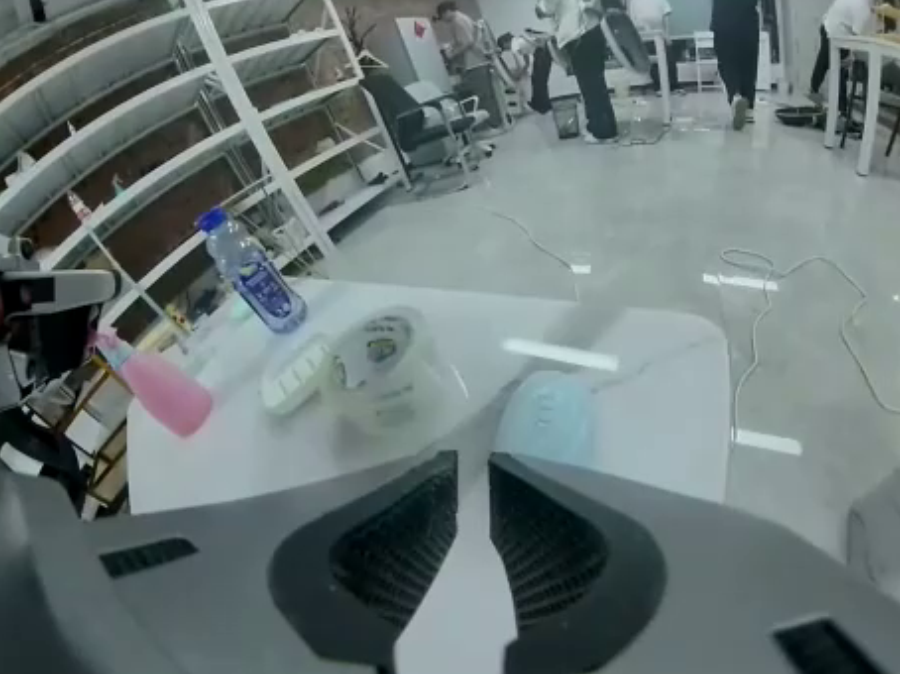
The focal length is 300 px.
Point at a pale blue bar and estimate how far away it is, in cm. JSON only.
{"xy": [544, 409], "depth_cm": 18.4}
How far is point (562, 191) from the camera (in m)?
1.530
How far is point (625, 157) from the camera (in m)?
1.673
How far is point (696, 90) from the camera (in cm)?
304.0
